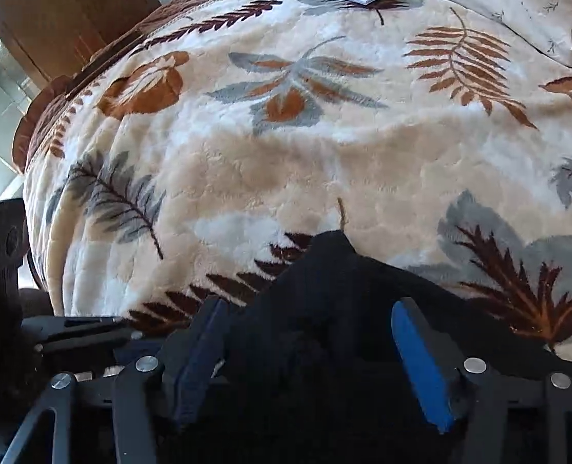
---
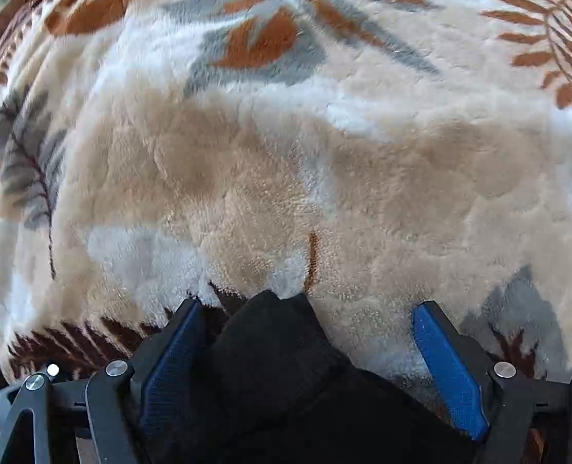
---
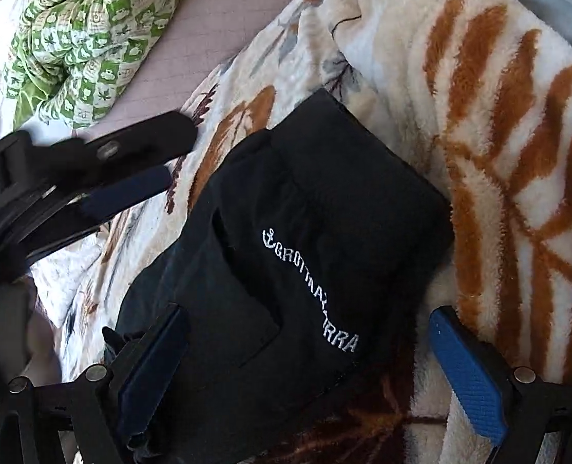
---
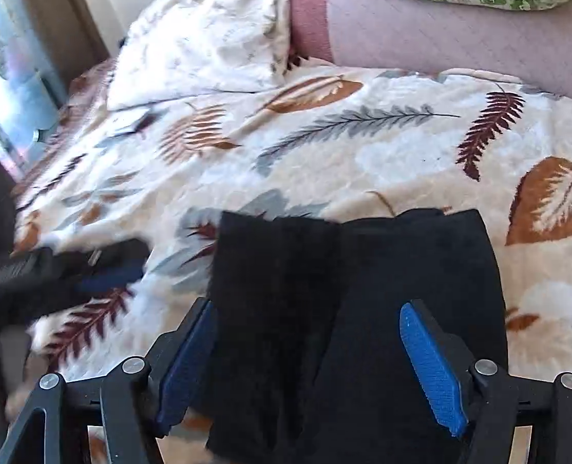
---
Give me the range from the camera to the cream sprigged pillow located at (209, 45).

~46.7 centimeters

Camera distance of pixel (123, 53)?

~56.8 centimeters

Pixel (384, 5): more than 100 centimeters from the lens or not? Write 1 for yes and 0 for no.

0

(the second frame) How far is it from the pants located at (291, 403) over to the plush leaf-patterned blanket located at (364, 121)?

~10.9 centimeters

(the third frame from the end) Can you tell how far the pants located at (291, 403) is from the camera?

~10.3 centimeters

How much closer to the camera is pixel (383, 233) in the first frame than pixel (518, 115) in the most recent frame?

12.3 centimeters

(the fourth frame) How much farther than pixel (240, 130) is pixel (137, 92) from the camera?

~12.6 centimeters

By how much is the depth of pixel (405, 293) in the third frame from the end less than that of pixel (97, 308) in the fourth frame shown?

16.7 centimeters

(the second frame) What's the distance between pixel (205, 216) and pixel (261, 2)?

~12.0 centimeters

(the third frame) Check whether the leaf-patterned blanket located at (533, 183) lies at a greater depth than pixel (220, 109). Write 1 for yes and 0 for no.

0

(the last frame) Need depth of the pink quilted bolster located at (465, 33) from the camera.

~37.2 centimeters

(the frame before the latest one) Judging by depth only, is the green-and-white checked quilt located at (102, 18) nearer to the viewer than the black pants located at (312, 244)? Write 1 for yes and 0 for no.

0

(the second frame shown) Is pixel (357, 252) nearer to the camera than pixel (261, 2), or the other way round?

pixel (357, 252)

